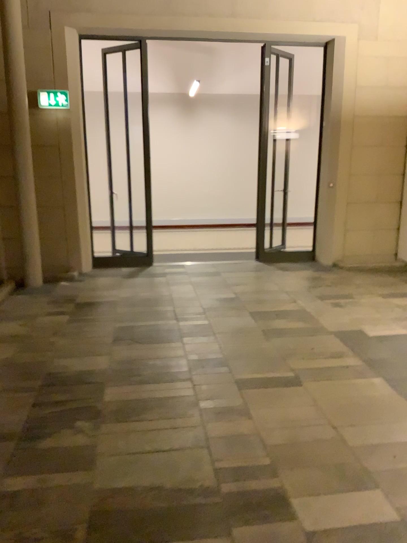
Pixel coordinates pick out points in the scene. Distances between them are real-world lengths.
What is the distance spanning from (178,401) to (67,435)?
711 millimetres

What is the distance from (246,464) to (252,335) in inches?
70.3

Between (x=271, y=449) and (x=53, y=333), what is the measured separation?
7.76 ft

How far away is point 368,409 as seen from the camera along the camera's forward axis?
2861 millimetres

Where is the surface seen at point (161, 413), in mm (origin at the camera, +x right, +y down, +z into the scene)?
(-255, 908, 2789)

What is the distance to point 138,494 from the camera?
212 centimetres

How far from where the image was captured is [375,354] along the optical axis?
368cm

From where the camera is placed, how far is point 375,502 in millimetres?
2076

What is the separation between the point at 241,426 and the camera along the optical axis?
8.72ft

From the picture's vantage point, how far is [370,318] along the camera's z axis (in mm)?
4492

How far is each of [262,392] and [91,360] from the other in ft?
4.43

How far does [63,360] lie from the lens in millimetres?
3500

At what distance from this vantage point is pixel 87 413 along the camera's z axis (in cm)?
278

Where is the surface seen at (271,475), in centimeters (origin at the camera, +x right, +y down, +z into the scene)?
(34, 104, 225)

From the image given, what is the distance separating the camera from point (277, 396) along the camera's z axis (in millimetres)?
3000

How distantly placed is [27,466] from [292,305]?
3244 millimetres

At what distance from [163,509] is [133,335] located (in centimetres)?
210

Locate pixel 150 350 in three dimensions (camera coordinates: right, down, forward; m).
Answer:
(-0.43, 0.69, 3.71)
